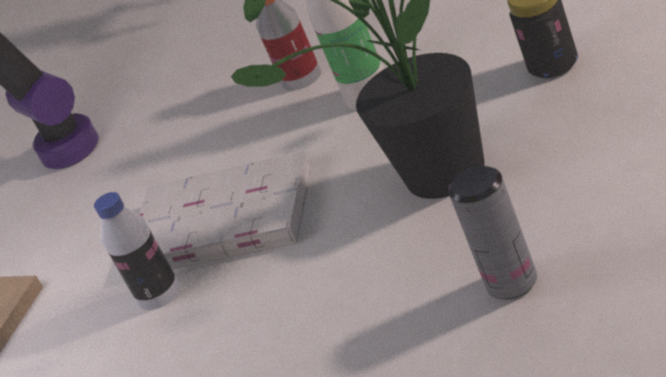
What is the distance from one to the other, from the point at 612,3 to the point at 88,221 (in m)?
0.701

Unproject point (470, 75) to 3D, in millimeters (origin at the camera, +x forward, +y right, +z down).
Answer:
(1563, 147, -120)

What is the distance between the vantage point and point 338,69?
1.783 metres

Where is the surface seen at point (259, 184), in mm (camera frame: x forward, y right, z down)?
(1715, -86, -4)

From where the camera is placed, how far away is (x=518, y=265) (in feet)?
4.663

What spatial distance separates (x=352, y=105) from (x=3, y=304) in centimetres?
48.3

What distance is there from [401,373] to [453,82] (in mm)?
332

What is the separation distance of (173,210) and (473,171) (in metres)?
0.469

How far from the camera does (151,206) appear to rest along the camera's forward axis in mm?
1759

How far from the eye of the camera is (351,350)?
1468 millimetres

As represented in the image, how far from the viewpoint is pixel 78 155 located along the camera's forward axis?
6.384 ft

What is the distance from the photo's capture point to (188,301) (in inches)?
64.09

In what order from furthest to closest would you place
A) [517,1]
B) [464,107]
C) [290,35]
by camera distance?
[290,35]
[517,1]
[464,107]

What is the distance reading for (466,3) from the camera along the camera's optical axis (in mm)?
1924

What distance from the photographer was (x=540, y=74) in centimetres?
171.6

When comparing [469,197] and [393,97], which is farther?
[393,97]

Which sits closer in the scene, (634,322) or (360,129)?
(634,322)
